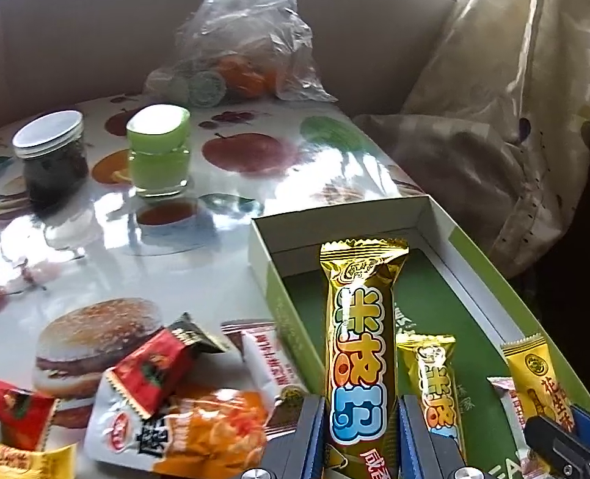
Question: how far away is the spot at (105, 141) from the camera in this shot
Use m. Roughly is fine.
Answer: about 0.37 m

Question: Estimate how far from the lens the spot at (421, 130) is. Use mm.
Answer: about 598 mm

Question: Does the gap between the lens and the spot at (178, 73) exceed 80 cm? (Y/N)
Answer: N

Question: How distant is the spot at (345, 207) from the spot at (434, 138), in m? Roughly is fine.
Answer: about 0.40 m

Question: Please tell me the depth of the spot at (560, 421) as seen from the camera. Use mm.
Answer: about 134 mm

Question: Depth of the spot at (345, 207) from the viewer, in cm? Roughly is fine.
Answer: about 26 cm

